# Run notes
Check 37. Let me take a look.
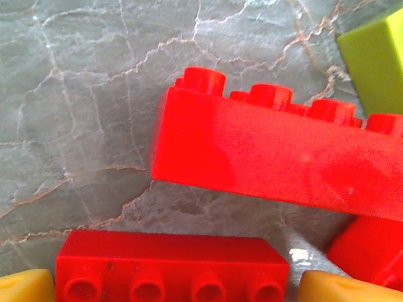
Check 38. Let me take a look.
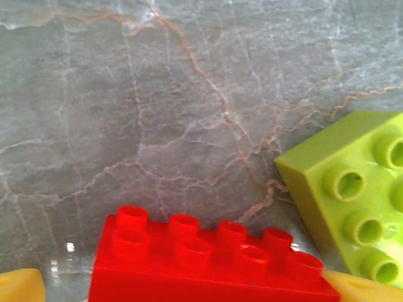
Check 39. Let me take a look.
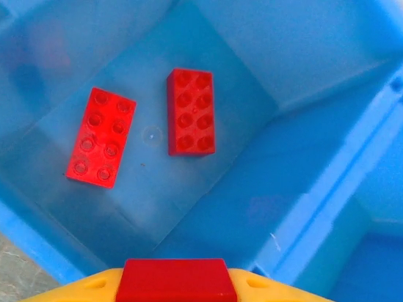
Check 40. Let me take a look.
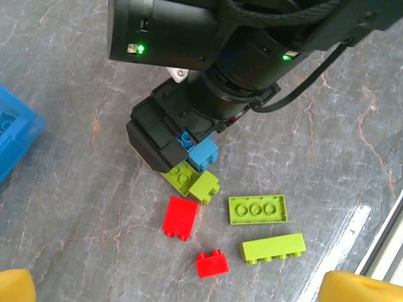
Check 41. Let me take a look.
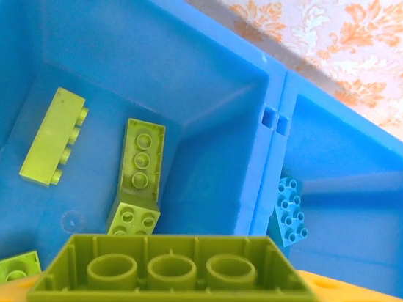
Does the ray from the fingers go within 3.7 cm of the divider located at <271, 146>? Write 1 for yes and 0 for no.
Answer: 0
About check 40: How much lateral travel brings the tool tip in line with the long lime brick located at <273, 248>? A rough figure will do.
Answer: It's 10 cm right.
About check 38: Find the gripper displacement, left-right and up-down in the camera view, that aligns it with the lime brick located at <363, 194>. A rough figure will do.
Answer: The offset is 5 cm right and 3 cm up.
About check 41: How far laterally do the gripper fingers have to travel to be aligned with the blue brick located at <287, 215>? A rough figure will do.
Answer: I'd say 11 cm right.
